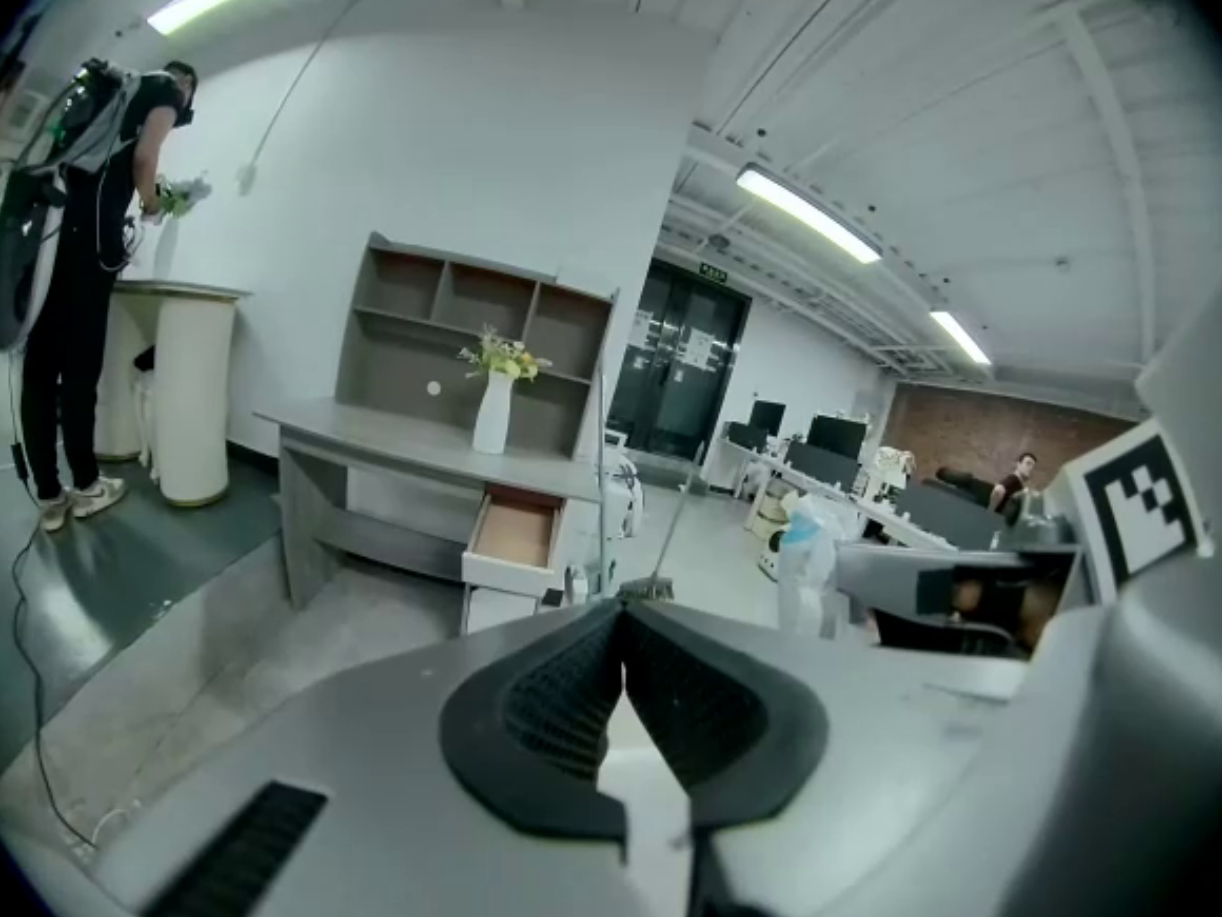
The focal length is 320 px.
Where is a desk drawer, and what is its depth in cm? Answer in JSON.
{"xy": [515, 534], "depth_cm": 79.4}
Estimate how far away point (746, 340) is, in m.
3.84
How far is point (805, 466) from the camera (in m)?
2.43
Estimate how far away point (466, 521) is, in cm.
110.4
